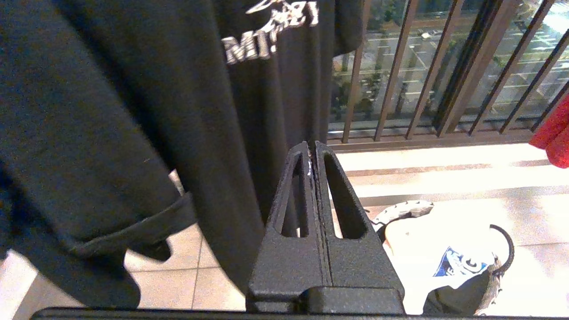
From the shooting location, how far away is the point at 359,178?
1.237 meters

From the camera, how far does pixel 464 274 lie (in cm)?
77.0

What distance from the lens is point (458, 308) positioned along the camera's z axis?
0.749 m

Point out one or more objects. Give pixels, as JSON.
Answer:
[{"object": "garment", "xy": [553, 133]}, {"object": "white cloth", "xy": [426, 240]}, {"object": "laundry basket", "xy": [490, 289]}, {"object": "black T-shirt", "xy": [133, 111]}]

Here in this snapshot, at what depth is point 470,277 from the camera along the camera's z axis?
76.8 centimetres
